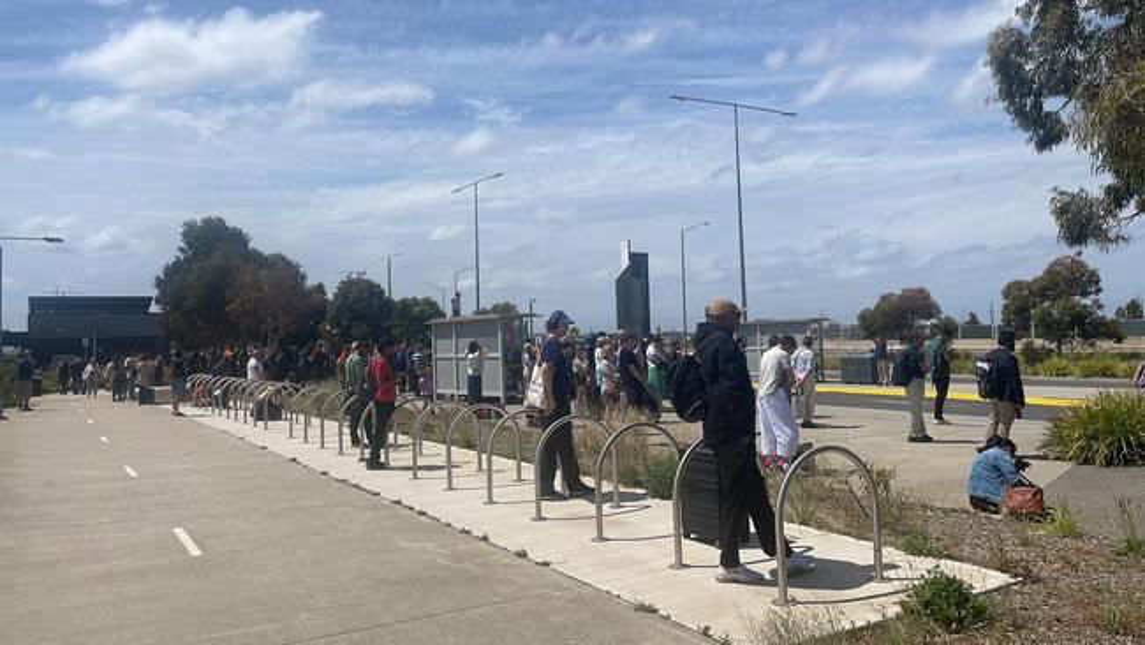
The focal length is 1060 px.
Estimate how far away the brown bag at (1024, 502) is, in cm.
900.8
